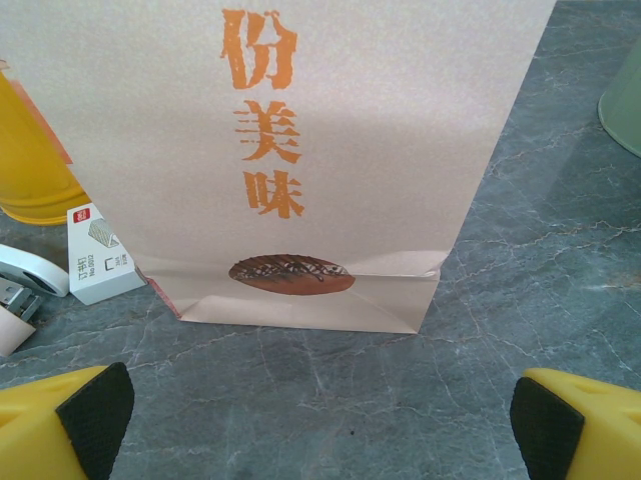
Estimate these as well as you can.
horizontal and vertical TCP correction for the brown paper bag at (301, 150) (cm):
0 to the left / 5 up
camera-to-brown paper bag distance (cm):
9
